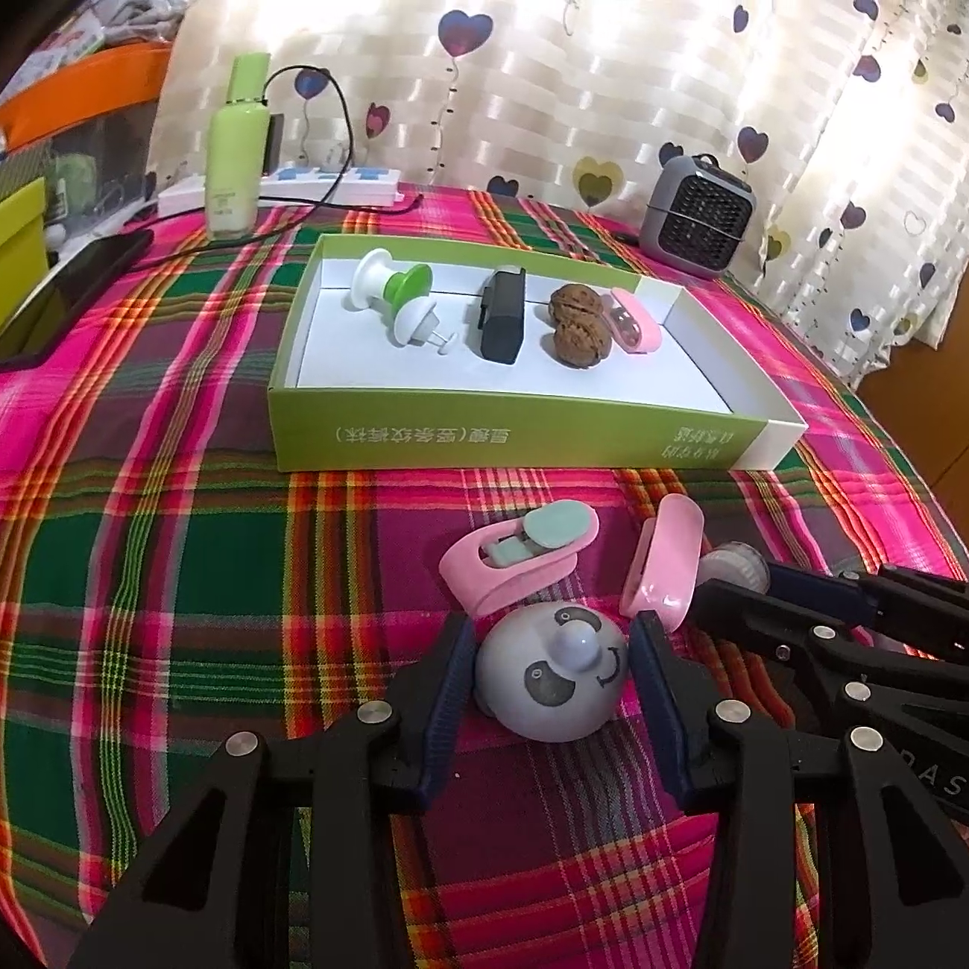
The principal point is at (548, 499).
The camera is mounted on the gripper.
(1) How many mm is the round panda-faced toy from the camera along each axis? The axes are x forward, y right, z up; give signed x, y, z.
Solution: (108, 1, -38)
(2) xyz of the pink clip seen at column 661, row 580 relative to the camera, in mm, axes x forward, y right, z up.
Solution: (136, 34, -22)
